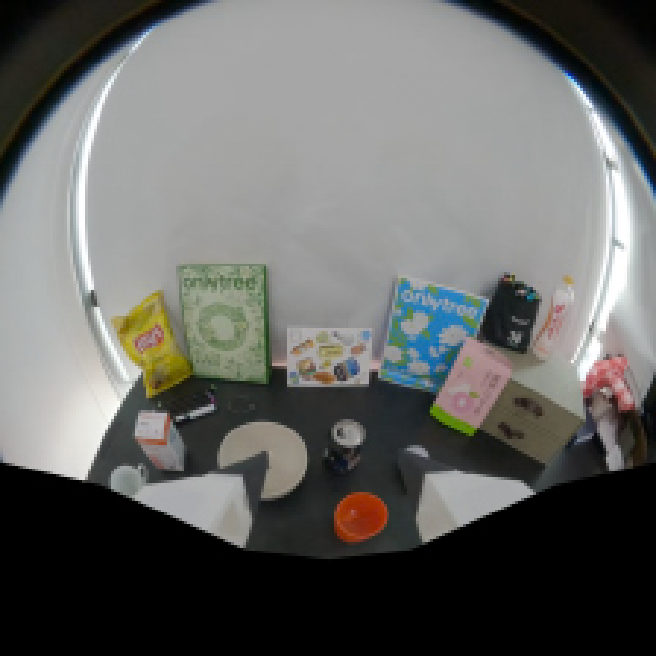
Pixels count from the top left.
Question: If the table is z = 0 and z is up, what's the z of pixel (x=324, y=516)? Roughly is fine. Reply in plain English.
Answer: Pixel (x=324, y=516) is 0 centimeters above the table.

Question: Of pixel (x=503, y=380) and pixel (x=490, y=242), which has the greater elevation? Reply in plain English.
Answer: Of pixel (x=503, y=380) and pixel (x=490, y=242), pixel (x=490, y=242) is higher.

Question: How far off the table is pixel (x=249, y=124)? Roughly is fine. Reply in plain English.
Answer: Pixel (x=249, y=124) is 59 centimeters above the table.

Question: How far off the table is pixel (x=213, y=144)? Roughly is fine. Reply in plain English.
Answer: Pixel (x=213, y=144) is 56 centimeters above the table.

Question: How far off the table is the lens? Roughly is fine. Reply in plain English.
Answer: The lens's height over the table is 45 centimeters.

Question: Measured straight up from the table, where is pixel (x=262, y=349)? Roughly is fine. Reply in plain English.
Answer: Relative to the table, the height of pixel (x=262, y=349) is 10 centimeters.

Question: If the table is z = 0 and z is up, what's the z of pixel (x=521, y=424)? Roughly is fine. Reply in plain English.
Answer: Relative to the table, the height of pixel (x=521, y=424) is 8 centimeters.

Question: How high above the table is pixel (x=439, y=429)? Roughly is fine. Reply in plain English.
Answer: Relative to the table, the height of pixel (x=439, y=429) is 0 centimeters.

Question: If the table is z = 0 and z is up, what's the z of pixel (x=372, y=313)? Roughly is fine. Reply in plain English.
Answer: Measured up from the table, pixel (x=372, y=313) is at 18 centimeters.

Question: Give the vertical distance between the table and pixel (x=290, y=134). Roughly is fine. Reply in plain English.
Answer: Measured up from the table, pixel (x=290, y=134) is at 56 centimeters.

